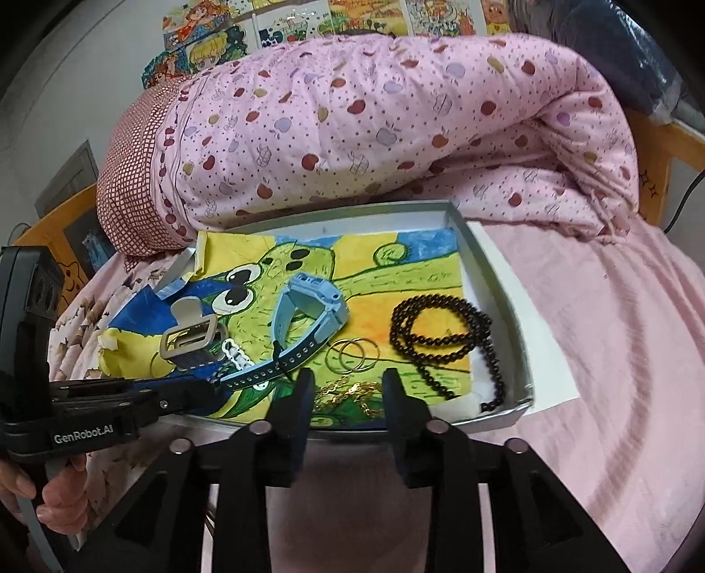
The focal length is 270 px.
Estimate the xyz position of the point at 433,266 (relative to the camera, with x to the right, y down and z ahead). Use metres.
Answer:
(0.082, -0.039, 0.249)

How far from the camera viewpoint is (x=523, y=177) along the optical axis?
25.9 cm

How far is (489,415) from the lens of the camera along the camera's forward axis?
110mm

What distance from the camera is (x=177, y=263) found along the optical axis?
305 mm

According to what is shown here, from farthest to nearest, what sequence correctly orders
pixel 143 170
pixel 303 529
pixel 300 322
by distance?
pixel 143 170 → pixel 300 322 → pixel 303 529

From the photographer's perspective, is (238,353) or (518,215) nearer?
(238,353)

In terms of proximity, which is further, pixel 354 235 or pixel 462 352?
pixel 354 235

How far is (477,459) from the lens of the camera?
0.210 ft

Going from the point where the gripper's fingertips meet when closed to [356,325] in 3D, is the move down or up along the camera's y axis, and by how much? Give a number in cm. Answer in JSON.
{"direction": "up", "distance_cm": 2.2}

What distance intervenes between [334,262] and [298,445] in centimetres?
22.5

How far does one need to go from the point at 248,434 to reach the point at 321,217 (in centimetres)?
28.1

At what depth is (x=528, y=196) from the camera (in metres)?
0.26

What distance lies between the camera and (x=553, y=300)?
187mm

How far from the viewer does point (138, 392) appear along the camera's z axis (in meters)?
0.11

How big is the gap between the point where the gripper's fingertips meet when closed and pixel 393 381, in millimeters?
25

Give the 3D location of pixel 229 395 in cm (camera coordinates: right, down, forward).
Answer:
(-8.8, 6.6, 18.2)

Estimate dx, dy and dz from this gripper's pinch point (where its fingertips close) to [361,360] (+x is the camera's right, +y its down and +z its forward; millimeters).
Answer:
(9, 1, 59)

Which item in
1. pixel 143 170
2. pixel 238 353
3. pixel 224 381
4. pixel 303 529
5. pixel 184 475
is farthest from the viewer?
pixel 143 170

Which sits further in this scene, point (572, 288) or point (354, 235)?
point (354, 235)

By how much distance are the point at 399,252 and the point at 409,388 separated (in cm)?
15.2

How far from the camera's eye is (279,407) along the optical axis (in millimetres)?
88

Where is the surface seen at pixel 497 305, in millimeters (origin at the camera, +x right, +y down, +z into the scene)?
(106, -1, 172)

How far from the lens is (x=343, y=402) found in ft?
0.55

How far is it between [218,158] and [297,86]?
0.13m

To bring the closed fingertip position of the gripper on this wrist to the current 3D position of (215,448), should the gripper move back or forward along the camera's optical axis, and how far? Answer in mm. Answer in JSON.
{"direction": "back", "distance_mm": 63}

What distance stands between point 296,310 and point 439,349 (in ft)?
0.42

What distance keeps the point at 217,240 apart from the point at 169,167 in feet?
0.45
